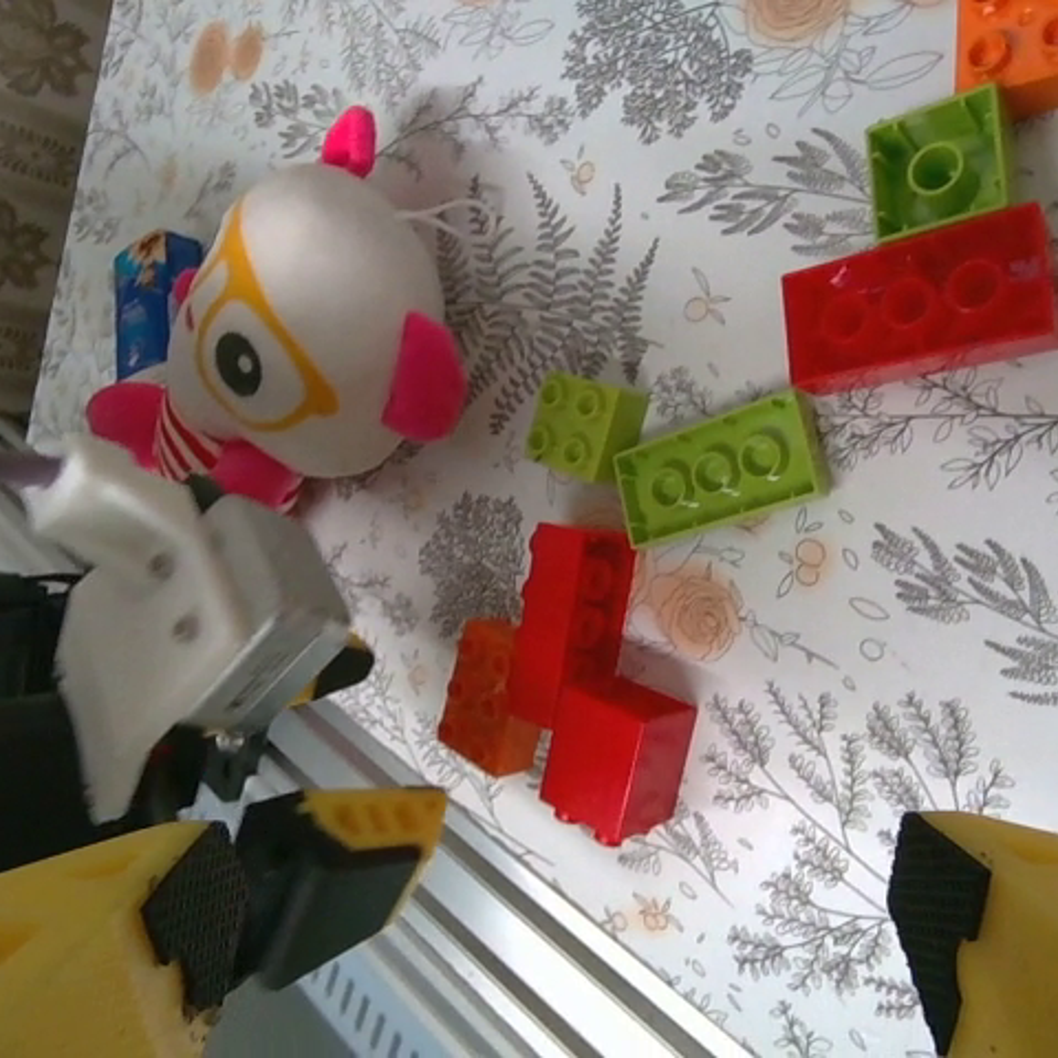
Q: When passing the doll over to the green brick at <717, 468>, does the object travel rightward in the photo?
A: Yes
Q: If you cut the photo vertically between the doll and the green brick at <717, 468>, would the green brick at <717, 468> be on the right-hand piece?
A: Yes
